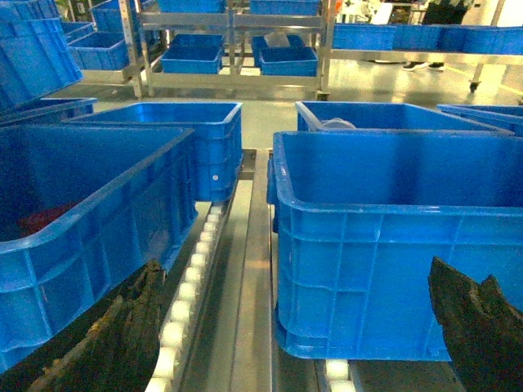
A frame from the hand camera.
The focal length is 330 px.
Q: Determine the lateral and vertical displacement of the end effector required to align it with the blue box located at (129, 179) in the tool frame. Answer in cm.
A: 15 to the left, 8 down
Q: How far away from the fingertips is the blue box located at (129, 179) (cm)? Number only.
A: 27
